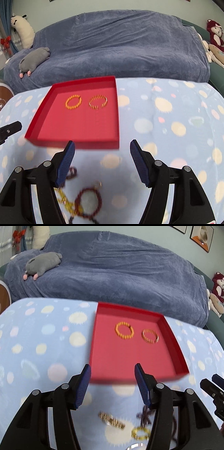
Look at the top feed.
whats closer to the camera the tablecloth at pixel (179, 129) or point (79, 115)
the tablecloth at pixel (179, 129)
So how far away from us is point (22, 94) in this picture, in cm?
46.6 cm
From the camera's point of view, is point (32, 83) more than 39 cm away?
yes
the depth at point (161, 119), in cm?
27.2 cm
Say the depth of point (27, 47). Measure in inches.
40.7 in
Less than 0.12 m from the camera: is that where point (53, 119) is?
no
